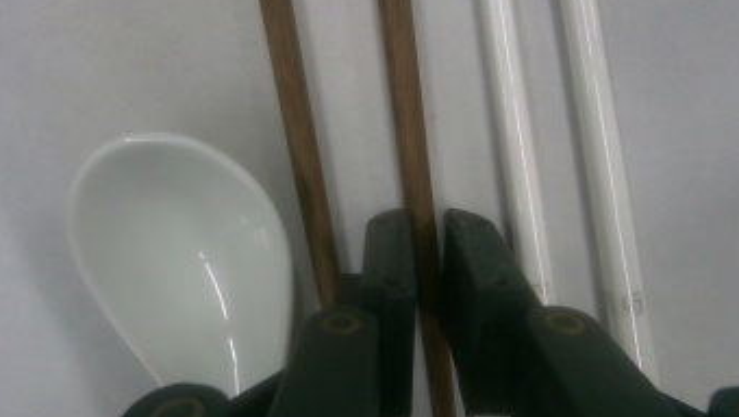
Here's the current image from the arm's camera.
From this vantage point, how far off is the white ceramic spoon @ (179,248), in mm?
It's roughly 96 mm from the lens.
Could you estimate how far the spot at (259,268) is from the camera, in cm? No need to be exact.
It's 10 cm away.
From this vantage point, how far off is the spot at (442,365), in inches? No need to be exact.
Approximately 4 in.
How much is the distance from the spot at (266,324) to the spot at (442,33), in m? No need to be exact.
Close to 0.07 m.
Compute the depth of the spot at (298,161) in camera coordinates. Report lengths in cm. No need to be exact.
I'd say 11 cm.
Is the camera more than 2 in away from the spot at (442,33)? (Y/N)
Y
